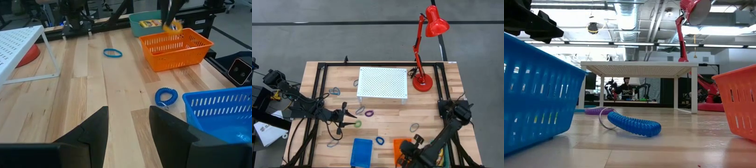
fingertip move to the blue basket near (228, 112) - Right by 0.179 meters; down by 0.075 meters; forward by 0.129 meters
